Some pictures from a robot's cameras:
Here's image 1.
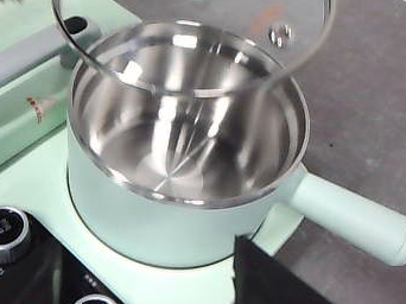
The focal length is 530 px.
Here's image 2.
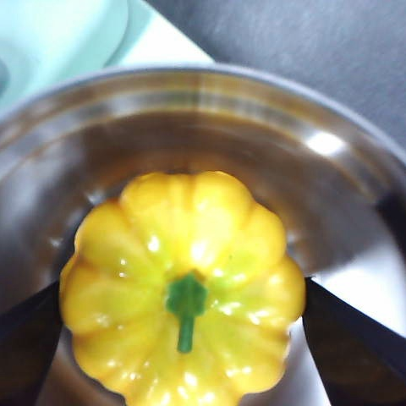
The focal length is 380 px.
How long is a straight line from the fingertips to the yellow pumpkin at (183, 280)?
0.027 meters
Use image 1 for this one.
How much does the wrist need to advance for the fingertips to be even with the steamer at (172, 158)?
0.237 meters
